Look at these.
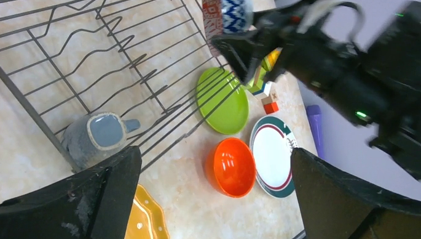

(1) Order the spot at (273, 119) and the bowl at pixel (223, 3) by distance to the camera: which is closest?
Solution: Looking at the spot at (273, 119) and the bowl at pixel (223, 3), the camera sits closer to the bowl at pixel (223, 3).
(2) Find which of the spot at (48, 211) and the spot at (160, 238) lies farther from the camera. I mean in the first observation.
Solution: Between the spot at (48, 211) and the spot at (160, 238), the greater distance from the camera belongs to the spot at (160, 238).
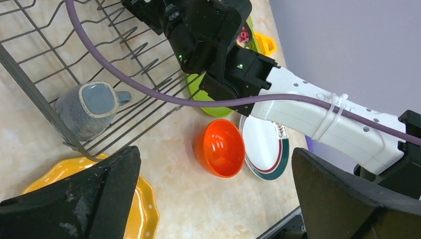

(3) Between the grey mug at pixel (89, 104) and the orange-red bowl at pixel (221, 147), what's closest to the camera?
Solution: Depth-wise, of the grey mug at pixel (89, 104) and the orange-red bowl at pixel (221, 147), the nearer is the grey mug.
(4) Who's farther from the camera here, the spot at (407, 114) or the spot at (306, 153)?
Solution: Of the spot at (407, 114) and the spot at (306, 153), the more distant from the viewpoint is the spot at (407, 114).
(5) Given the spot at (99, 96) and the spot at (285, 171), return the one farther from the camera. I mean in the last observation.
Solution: Measured from the camera, the farther of the spot at (99, 96) and the spot at (285, 171) is the spot at (285, 171).
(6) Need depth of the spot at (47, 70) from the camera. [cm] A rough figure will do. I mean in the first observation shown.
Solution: As far as I can tell, the spot at (47, 70) is 38 cm from the camera.
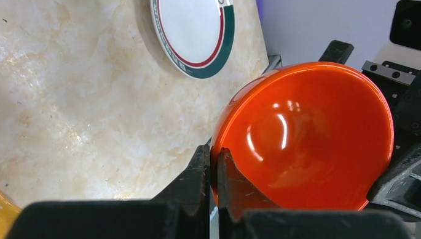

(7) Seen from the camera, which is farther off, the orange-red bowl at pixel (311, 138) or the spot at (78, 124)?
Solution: As for the orange-red bowl at pixel (311, 138) and the spot at (78, 124), the farther away is the spot at (78, 124).
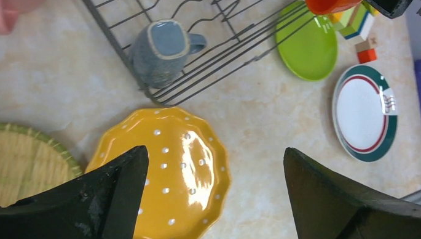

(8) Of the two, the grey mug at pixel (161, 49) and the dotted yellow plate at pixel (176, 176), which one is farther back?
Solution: Of the grey mug at pixel (161, 49) and the dotted yellow plate at pixel (176, 176), the one with the larger depth is the dotted yellow plate.
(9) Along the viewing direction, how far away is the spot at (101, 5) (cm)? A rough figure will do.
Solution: The spot at (101, 5) lies at roughly 36 cm from the camera.
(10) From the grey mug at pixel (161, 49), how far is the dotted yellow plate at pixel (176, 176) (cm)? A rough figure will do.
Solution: Measured in 3D, the distance from the grey mug at pixel (161, 49) to the dotted yellow plate at pixel (176, 176) is 18 cm.
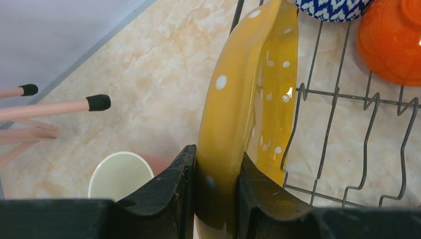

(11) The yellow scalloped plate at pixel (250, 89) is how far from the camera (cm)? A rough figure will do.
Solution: The distance from the camera to the yellow scalloped plate at pixel (250, 89) is 11 cm.
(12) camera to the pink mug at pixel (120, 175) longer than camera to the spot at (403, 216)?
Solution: Yes.
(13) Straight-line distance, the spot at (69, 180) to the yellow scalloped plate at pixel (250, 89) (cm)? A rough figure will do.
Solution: Taking depth into account, the spot at (69, 180) and the yellow scalloped plate at pixel (250, 89) are 41 cm apart.
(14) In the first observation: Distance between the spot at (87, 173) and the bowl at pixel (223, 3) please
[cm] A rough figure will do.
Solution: The actual distance between the spot at (87, 173) and the bowl at pixel (223, 3) is close to 28 cm.
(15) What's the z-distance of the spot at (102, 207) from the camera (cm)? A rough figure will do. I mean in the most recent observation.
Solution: From where the picture was taken, the spot at (102, 207) is about 3 cm away.
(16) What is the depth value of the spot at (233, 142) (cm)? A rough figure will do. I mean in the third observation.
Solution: Relative to the camera, the spot at (233, 142) sits at a depth of 16 cm.
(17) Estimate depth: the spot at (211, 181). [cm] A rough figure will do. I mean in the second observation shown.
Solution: The spot at (211, 181) appears at a camera distance of 54 cm.
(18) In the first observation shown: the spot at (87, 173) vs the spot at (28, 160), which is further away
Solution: Comparing how far the spot at (87, 173) and the spot at (28, 160) are from the camera, the farther is the spot at (28, 160).
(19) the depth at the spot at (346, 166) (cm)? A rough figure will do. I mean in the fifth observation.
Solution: Seen from the camera, the spot at (346, 166) lies at a depth of 29 cm.
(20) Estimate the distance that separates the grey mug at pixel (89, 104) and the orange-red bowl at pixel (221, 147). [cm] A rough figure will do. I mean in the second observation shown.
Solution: From the grey mug at pixel (89, 104) to the orange-red bowl at pixel (221, 147) it is 30 cm.
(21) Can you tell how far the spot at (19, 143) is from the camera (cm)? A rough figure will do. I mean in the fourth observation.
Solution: The spot at (19, 143) lies at roughly 30 cm from the camera.
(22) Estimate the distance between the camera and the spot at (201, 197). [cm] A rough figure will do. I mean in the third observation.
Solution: Relative to the camera, the spot at (201, 197) sits at a depth of 8 cm.
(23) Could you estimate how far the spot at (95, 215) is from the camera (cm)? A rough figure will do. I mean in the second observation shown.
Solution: From the lens, the spot at (95, 215) is about 10 cm away.
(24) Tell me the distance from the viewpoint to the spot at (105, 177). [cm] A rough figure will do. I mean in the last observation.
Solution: The spot at (105, 177) is at a depth of 28 cm.
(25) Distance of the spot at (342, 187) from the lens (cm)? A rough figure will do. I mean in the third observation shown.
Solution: In camera coordinates, the spot at (342, 187) has a depth of 16 cm.
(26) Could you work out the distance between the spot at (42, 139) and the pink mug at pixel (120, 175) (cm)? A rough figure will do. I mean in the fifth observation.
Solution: Measured point to point, the spot at (42, 139) and the pink mug at pixel (120, 175) are 16 cm apart.
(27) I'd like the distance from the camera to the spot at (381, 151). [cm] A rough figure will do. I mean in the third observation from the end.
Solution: The z-distance from the camera to the spot at (381, 151) is 15 cm.
